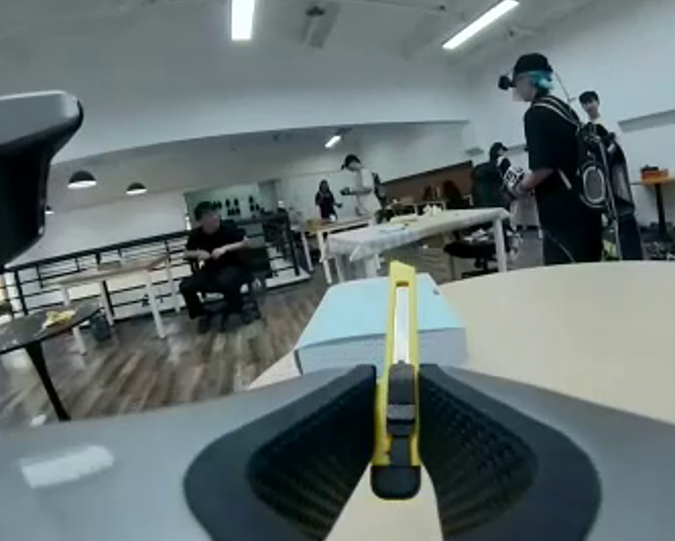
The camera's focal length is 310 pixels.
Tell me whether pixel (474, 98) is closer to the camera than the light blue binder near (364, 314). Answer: No
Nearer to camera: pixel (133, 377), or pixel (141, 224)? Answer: Pixel (133, 377)
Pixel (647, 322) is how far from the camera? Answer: About 0.3 meters
